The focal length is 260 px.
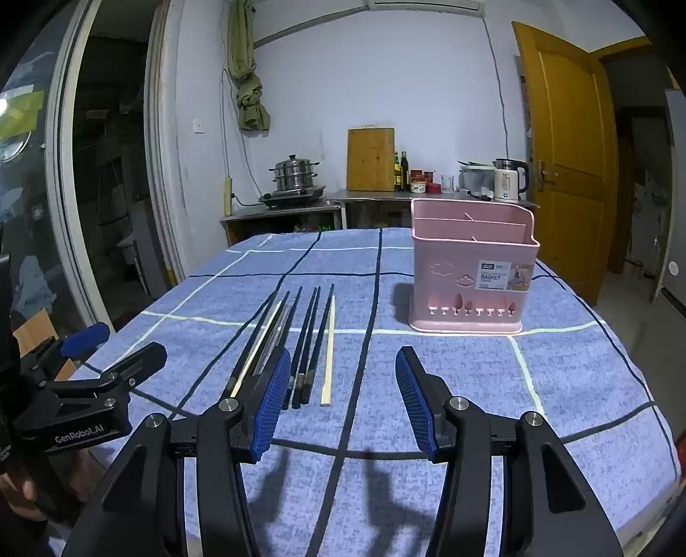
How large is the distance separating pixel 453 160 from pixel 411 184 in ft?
1.202

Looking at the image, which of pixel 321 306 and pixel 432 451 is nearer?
pixel 432 451

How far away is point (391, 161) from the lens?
1.523 meters

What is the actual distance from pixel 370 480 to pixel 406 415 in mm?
64

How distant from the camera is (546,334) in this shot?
0.807 ft

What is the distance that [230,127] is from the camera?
4.573 ft

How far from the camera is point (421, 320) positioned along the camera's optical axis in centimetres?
29.6

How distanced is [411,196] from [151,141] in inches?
58.48

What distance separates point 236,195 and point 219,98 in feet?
2.248

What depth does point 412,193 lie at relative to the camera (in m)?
1.464

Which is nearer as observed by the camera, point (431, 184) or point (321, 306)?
point (321, 306)

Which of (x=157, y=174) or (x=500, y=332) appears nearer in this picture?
(x=500, y=332)

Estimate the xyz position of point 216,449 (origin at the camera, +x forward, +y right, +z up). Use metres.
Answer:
(0.056, -0.033, -0.043)

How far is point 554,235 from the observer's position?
1.215 meters

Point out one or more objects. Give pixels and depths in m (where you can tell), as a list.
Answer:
- yellow door (566, 150)
- tablecloth (558, 386): 0.178 m
- kettle (508, 180): 1.087 m

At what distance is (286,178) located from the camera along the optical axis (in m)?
1.450

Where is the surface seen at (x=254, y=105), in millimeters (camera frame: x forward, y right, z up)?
(1464, -604, 1293)

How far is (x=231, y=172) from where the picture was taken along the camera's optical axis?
1.471 m
